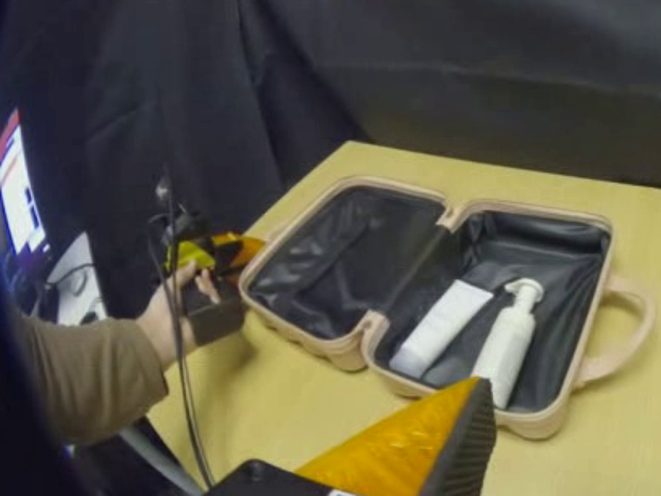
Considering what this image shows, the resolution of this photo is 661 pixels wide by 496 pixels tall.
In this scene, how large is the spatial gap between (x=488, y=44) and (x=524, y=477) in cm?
72.9

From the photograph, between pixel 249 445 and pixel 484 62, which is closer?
pixel 249 445

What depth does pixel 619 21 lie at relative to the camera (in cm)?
61.9

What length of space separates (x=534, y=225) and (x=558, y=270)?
0.260ft

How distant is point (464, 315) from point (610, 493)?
11.45 inches

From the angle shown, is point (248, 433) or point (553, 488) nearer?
point (553, 488)

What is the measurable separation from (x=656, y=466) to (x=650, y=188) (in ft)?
1.836

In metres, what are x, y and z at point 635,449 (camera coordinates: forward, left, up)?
(0.440, -0.281, -0.245)

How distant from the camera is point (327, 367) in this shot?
0.660m

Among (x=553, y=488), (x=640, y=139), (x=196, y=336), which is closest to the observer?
(x=553, y=488)

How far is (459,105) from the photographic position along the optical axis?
0.909 meters

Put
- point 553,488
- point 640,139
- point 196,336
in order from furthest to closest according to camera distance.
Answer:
point 640,139 → point 196,336 → point 553,488

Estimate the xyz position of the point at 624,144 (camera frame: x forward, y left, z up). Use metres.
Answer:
(0.744, -0.468, 0.193)

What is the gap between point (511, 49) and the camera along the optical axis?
2.523ft

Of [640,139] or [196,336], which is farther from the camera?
[640,139]

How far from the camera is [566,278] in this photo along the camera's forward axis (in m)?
0.626

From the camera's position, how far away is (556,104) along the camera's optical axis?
778 mm

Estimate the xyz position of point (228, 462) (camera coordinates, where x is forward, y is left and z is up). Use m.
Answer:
(0.585, 0.154, -0.281)

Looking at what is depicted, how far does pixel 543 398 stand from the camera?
50.6 centimetres

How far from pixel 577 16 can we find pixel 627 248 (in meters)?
0.408

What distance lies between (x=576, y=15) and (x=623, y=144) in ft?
0.844

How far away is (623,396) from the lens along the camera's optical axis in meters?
0.495

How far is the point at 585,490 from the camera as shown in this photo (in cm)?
43.1
